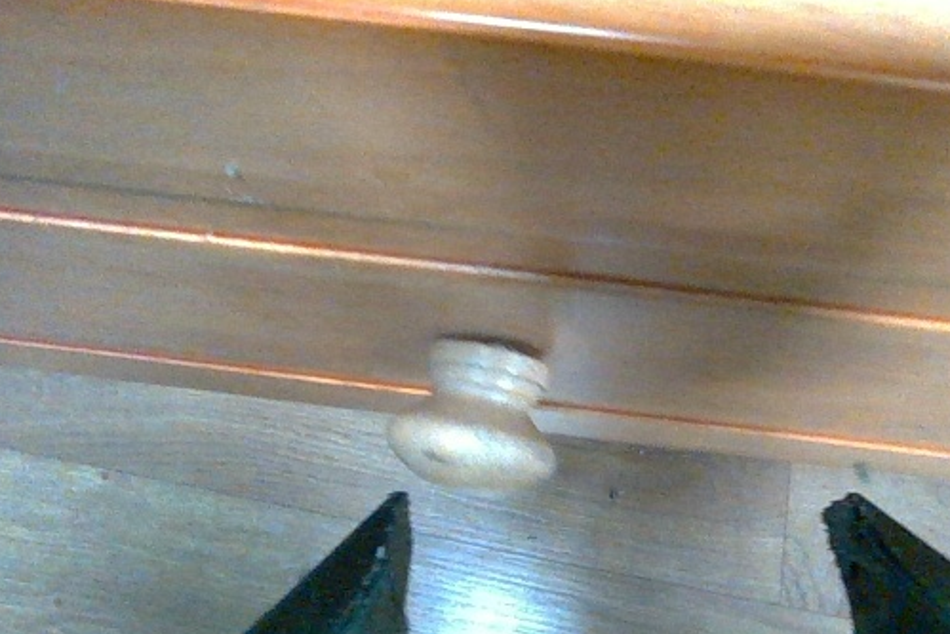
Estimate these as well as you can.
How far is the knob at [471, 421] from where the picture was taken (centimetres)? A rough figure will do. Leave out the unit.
10
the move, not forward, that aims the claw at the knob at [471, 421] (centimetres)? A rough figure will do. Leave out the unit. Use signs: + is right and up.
(-2, 1)
